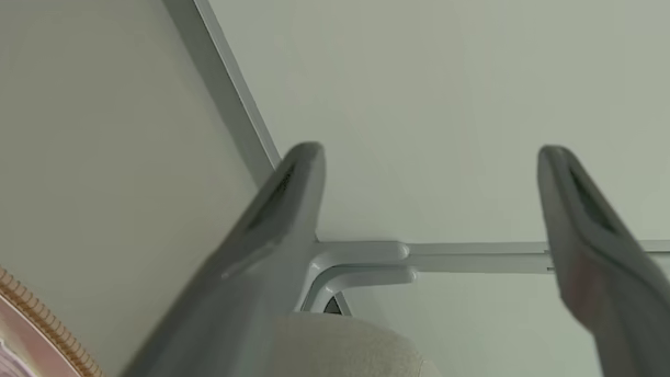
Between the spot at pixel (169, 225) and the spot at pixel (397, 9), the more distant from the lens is the spot at pixel (169, 225).
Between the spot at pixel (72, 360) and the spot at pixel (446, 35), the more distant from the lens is the spot at pixel (446, 35).
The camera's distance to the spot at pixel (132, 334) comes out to 0.681 meters.
